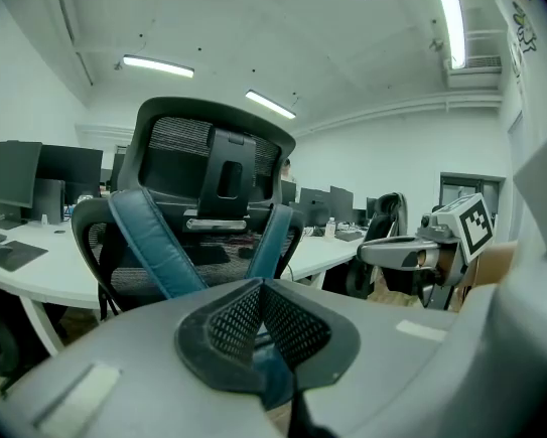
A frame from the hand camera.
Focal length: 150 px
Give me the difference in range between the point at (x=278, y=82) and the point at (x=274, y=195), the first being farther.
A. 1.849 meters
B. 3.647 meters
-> A
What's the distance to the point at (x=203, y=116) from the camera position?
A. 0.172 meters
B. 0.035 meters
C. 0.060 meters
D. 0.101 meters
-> A
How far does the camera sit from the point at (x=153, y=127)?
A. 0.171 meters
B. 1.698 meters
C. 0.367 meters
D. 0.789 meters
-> A
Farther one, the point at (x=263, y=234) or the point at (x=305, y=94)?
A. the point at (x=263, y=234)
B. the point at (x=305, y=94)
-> B
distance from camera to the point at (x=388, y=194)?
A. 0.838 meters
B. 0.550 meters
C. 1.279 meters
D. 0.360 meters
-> A
